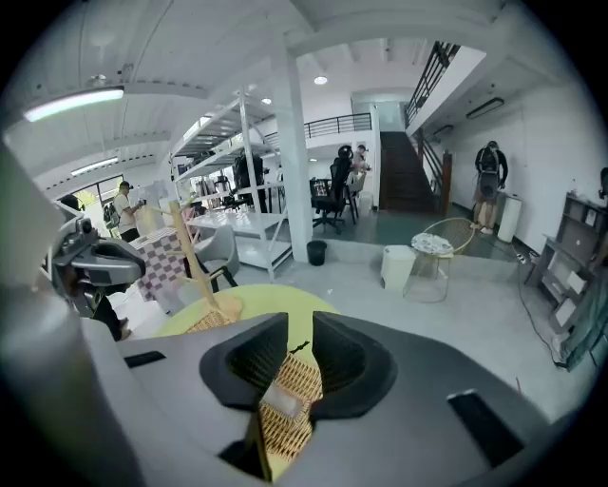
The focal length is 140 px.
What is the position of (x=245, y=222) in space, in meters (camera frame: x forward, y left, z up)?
(1.778, 0.726, 0.238)

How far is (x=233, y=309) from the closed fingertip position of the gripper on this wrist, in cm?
37.2

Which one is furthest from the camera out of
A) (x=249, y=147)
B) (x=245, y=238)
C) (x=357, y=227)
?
(x=245, y=238)

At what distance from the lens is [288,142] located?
1351 millimetres

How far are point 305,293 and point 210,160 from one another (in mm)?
1730

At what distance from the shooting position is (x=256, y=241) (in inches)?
89.40

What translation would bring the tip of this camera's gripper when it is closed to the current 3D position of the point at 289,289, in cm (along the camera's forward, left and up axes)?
(36.1, 3.5, -11.2)

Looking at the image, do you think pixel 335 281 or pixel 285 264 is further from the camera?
pixel 285 264

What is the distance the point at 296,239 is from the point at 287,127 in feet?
4.23

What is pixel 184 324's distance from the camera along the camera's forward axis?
0.33 meters

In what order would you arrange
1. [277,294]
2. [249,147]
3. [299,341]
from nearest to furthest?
1. [299,341]
2. [277,294]
3. [249,147]

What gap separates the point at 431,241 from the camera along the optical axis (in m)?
1.09

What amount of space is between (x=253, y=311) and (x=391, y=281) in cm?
131.7

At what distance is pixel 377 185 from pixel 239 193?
8.875ft

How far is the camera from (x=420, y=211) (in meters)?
2.43

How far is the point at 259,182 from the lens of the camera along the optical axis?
132.7cm

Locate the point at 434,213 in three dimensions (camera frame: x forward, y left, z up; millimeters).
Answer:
(2268, -2686, 545)

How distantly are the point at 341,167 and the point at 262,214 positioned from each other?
1233mm

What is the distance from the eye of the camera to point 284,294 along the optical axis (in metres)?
0.45

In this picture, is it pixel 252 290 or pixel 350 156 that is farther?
pixel 350 156

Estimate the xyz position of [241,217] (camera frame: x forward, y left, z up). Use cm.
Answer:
(202.3, 88.8, 34.3)

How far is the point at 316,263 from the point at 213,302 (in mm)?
1516

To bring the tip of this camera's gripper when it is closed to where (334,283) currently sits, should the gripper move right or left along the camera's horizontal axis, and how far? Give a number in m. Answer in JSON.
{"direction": "right", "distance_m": 0.365}

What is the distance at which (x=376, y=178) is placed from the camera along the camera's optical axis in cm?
267.1

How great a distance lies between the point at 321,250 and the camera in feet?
5.61

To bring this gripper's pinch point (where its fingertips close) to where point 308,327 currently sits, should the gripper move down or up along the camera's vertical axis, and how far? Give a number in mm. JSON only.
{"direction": "down", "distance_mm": 169}

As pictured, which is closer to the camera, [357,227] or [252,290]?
[252,290]
